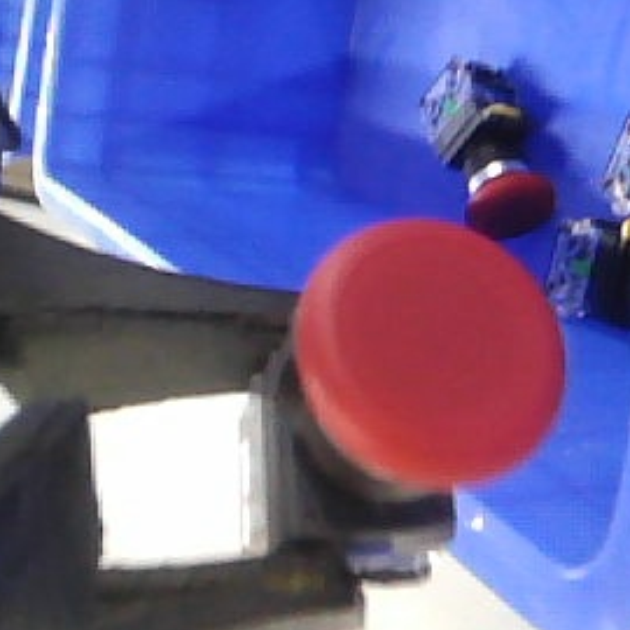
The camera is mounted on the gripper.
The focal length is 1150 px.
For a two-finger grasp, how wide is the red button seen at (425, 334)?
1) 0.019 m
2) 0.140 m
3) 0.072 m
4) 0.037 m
4

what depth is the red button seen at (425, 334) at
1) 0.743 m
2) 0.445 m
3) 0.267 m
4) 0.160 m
4

